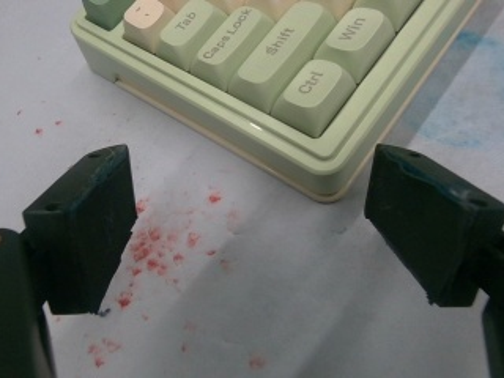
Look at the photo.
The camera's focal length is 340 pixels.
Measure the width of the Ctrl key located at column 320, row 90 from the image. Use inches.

0.9 in

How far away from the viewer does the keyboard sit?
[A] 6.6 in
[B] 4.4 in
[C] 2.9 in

[B] 4.4 in

